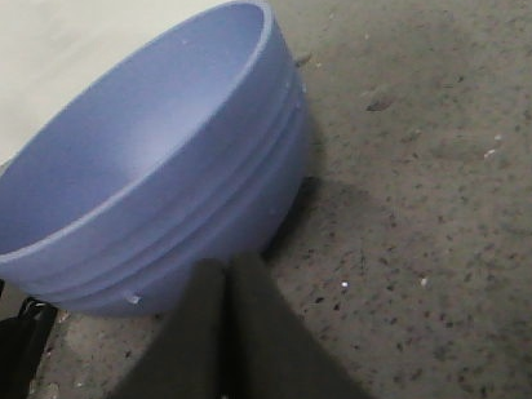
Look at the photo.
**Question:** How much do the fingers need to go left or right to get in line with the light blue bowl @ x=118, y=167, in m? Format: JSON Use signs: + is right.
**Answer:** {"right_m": -0.055}

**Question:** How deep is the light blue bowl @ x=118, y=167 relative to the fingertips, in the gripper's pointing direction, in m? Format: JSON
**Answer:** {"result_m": 0.197}

